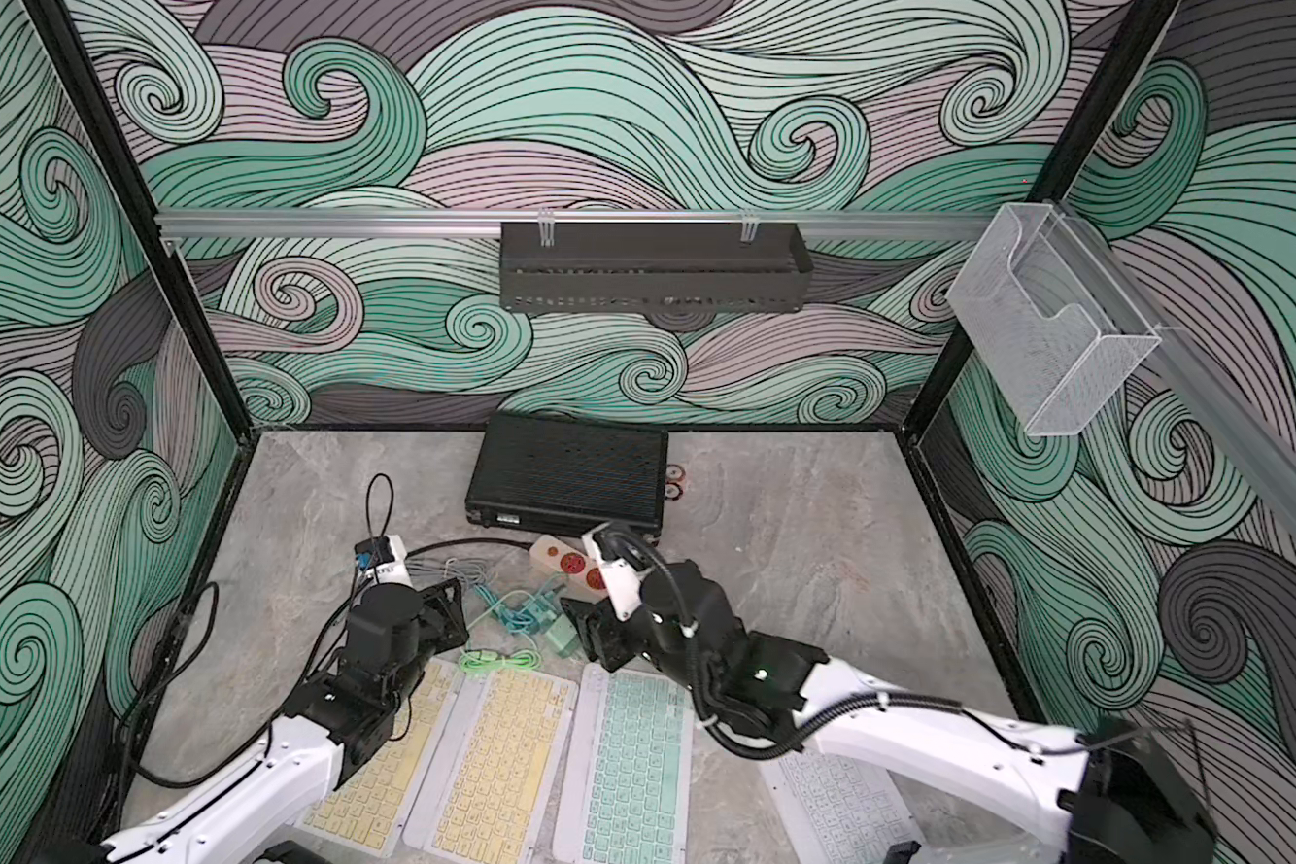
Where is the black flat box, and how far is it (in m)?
(612, 468), 1.132 m
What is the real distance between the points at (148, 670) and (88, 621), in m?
0.142
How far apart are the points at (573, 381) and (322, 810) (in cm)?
74.5
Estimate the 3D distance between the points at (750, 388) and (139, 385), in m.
0.950
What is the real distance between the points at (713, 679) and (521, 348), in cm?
71.5
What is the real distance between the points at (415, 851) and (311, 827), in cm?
12.9
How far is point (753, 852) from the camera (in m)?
0.803
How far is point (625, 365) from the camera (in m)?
1.193
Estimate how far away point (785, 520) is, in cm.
110.7
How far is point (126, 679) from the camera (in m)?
0.945
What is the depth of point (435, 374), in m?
1.221
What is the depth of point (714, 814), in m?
0.833
